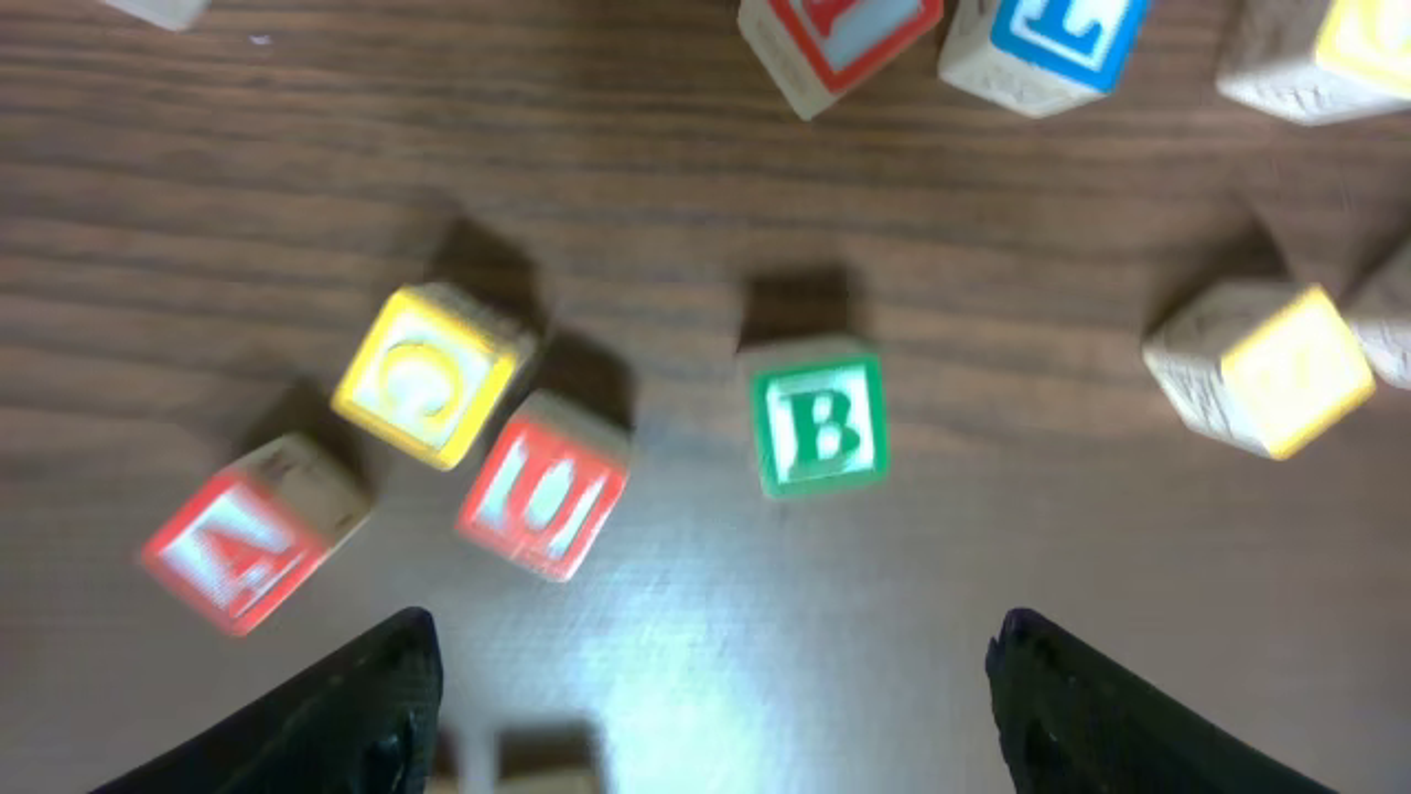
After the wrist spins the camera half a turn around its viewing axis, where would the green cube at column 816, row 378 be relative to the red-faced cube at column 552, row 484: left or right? left
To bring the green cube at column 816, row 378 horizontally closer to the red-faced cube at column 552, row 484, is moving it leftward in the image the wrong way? no
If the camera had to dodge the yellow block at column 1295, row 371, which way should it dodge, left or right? left
